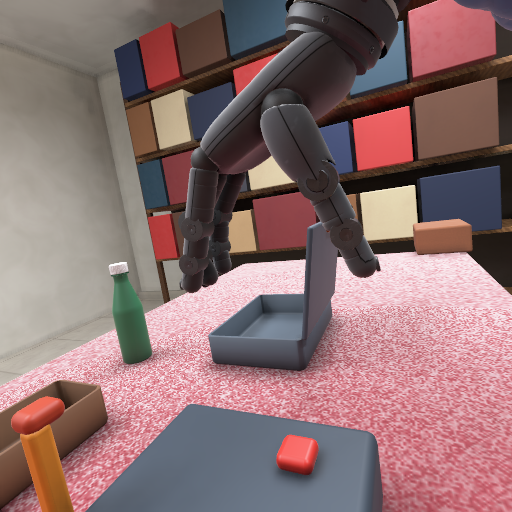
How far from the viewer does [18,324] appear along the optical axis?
3003 millimetres

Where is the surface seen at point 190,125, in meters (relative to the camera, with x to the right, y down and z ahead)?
(-0.586, -1.167, 2.789)

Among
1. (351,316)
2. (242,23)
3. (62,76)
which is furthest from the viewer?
(62,76)

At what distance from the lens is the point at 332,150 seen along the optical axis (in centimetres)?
231.5

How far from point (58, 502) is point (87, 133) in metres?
4.440

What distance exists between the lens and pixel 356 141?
88.09 inches

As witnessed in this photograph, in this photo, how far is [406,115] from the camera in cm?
208.3

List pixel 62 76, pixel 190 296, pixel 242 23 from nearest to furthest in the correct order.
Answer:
pixel 190 296 → pixel 242 23 → pixel 62 76

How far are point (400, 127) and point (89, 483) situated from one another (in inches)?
94.41

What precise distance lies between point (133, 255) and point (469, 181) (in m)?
3.895

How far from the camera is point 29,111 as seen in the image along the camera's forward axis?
3237mm

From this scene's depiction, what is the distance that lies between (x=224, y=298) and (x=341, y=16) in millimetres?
789

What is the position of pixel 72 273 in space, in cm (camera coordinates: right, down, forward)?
(-207.5, 19.8, 352.8)

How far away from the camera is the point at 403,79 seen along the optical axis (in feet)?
6.725

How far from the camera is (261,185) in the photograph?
2.596m

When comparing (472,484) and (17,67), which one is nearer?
(472,484)

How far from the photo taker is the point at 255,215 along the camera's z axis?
2.672 m

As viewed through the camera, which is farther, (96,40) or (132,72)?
(96,40)

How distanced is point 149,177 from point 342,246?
3.163 m

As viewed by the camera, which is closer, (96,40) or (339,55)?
(339,55)

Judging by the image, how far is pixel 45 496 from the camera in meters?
0.197

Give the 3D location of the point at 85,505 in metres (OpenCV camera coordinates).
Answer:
(-0.154, 0.225, 0.282)

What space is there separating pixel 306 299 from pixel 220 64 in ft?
9.041
